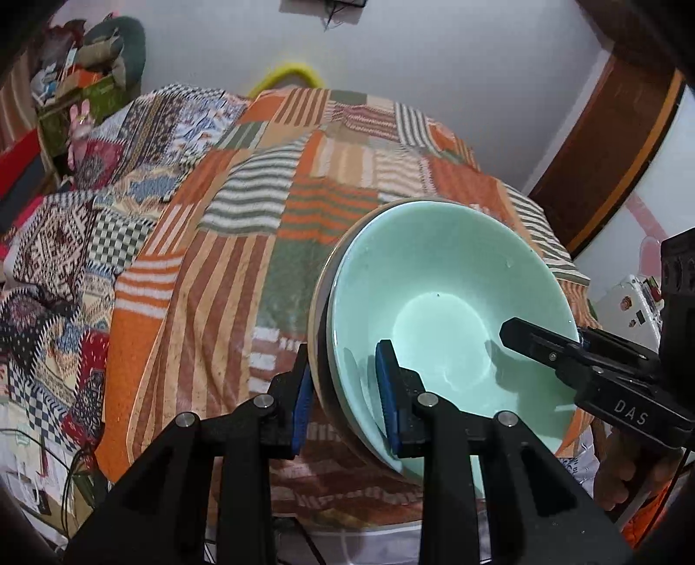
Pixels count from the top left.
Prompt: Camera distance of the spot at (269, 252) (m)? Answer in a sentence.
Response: It's 0.258 m away.

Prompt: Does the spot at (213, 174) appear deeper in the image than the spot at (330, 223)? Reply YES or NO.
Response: YES

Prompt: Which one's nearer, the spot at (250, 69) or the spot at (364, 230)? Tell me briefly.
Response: The spot at (364, 230), by the look of it.

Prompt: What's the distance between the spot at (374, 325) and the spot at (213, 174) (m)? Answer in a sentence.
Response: My estimate is 0.424 m.

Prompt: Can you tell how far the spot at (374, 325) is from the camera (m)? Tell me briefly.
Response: Roughly 0.135 m from the viewpoint.

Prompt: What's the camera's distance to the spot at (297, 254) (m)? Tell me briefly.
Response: Around 0.266 m.

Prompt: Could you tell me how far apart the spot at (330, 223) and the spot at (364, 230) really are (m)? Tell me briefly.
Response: Close to 0.194 m.

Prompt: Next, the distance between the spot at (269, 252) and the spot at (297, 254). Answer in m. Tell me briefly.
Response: Roughly 0.028 m in a straight line.

